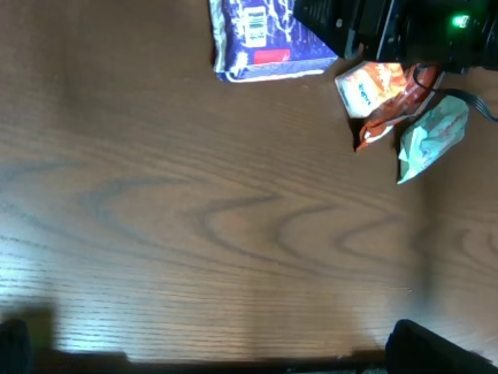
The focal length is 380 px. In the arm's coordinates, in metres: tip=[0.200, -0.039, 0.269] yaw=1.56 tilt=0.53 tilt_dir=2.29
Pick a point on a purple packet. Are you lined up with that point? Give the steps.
Purple packet: at (269, 50)
Spot straight below the gripper: (85, 212)
Error right in the picture ≈ 0.160 m
Error up in the picture ≈ 0.154 m
Picture right, in the arm's axes = (cos(yaw), sin(yaw)) = (cos(1.56), sin(1.56)) = (0.011, 1.000)
Picture up, in the arm's axes = (-sin(yaw), cos(yaw)) = (-1.000, 0.011)
Move = error right × picture right + error up × picture up = 0.160 × (0.011, 1.000) + 0.154 × (-1.000, 0.011) = (-0.152, 0.162) m
New position = tip + move = (0.200, -0.039) + (-0.152, 0.162) = (0.048, 0.123) m
Length of the move = √((-0.152)² + 0.162²) = 0.222 m
Lined up (within 0.02 m)? 0.222 ≥ 0.02, so no
